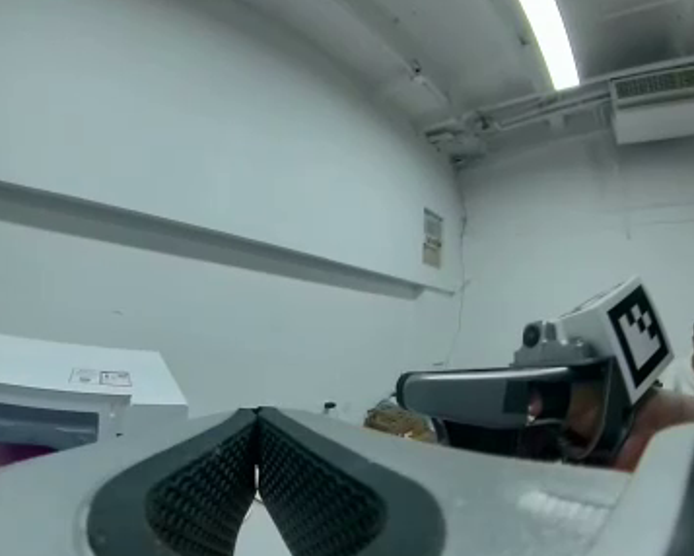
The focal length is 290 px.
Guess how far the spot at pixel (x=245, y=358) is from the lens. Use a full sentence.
The camera sees the spot at pixel (x=245, y=358) at a depth of 1.67 m.

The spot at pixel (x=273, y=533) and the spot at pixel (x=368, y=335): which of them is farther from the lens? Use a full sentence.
Between the spot at pixel (x=273, y=533) and the spot at pixel (x=368, y=335), the more distant from the lens is the spot at pixel (x=368, y=335).

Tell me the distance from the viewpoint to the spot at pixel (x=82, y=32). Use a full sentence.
Relative to the camera, the spot at pixel (x=82, y=32) sits at a depth of 0.78 m.

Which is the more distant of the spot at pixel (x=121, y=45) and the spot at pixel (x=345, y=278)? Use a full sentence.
Of the spot at pixel (x=121, y=45) and the spot at pixel (x=345, y=278), the camera is farther from the spot at pixel (x=345, y=278).

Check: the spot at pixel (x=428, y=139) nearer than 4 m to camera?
Yep.

